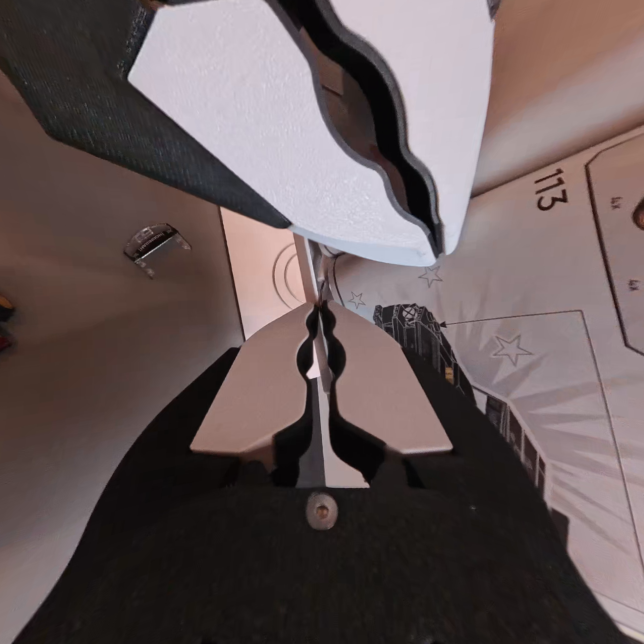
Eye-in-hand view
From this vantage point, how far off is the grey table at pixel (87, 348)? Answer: Approximately 23.5 centimetres.
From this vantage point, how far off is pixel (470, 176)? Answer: Approximately 7.2 centimetres.
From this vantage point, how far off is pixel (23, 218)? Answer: Approximately 22.4 centimetres.
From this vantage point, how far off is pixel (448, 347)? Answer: Approximately 10.6 centimetres.
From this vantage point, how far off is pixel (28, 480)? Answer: Approximately 21.5 centimetres.
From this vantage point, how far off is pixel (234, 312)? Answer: Approximately 28.5 centimetres.
